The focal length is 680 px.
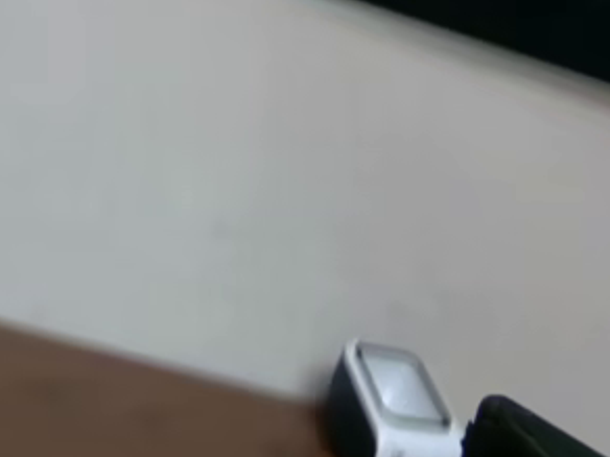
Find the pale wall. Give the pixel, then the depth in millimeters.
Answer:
[203, 172], 607 millimeters

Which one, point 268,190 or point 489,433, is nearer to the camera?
point 489,433

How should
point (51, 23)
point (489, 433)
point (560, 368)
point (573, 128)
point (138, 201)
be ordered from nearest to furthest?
point (489, 433), point (51, 23), point (138, 201), point (573, 128), point (560, 368)

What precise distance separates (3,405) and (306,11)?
0.41 m

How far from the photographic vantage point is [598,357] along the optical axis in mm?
741

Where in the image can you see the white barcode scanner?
(395, 428)

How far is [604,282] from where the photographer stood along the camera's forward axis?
0.72m

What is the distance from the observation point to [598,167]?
0.68 metres

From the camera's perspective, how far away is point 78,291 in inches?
24.14

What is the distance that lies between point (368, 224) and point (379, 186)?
37mm

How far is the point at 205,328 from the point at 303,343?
3.81 inches

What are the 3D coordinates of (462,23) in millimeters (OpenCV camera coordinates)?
(138, -184, 631)

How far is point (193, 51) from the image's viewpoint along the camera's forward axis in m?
0.57

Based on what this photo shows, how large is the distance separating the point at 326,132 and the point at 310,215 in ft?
0.26

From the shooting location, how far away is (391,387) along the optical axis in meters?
0.61

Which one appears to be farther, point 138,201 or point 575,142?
point 575,142

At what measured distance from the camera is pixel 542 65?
0.66 metres

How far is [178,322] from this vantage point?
2.104 feet

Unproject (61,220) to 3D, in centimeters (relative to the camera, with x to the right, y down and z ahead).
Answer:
(-22.1, -0.7, 59.2)
